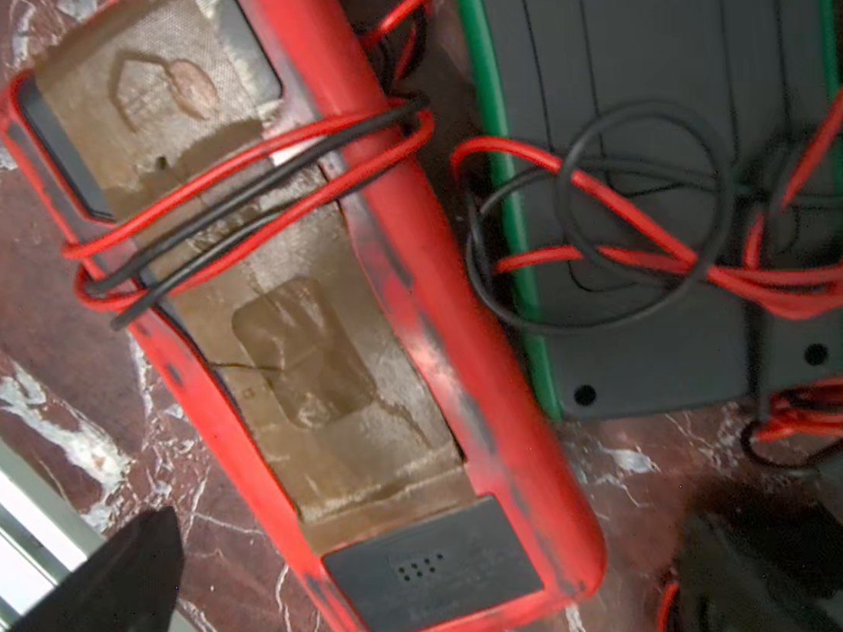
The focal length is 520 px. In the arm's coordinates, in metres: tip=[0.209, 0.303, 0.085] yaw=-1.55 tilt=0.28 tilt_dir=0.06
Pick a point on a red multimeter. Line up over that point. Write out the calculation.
Red multimeter: at (338, 368)
Where the gripper would land: (424, 429)
Error right in the image ≈ -0.022 m
Error up in the image ≈ 0.014 m
Image right, in the arm's axes = (cos(yaw), sin(yaw)) = (cos(-1.55), sin(-1.55)) = (0.021, -1.000)
Image up, in the arm's axes = (-sin(yaw), cos(yaw)) = (1.000, 0.021)
Move = error right * image right + error up * image up = -0.022 * (0.021, -1.000) + 0.014 * (1.000, 0.021) = (0.014, 0.022) m
Target = tip + move = (0.209, 0.303) + (0.014, 0.022) = (0.223, 0.325) m
Distance to move = sqrt(0.014^2 + 0.022^2) = 0.026 m
Lined up before moving (within 0.02 m)? 0.026 >= 0.02, so no
